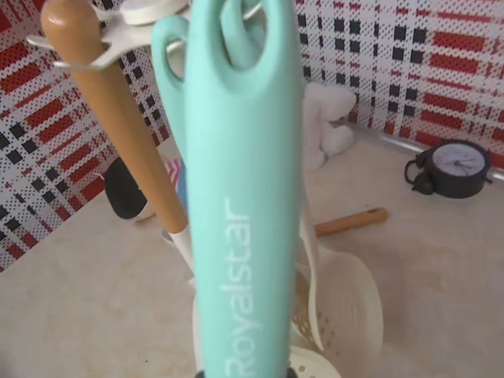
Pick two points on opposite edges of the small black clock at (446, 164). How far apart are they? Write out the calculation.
True size ≈ 9.1 cm
Edge pixels: (443, 195), (450, 140)
Size in the image = √((450 - 443)² + (195 - 140)²) = 55 px
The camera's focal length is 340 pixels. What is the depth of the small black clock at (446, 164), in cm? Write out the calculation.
Depth = focal length × true size / size in the image = 340 × 9.1 / 55 = 56.3 cm
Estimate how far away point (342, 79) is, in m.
0.69
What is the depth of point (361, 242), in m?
0.52
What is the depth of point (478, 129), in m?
0.57
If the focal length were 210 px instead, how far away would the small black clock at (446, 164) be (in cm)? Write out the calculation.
Depth = focal length × true size / size in the image = 210 × 9.1 / 55 = 34.7 cm
